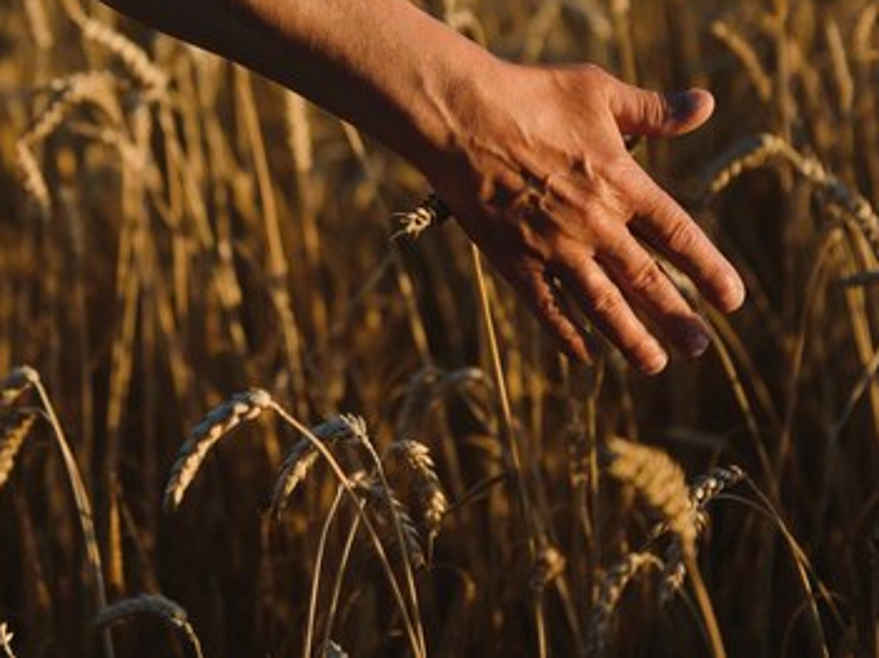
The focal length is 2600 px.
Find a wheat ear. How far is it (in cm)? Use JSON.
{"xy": [211, 439], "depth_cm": 142.1}
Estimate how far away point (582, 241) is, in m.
1.424
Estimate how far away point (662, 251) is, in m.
1.456
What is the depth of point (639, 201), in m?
1.432
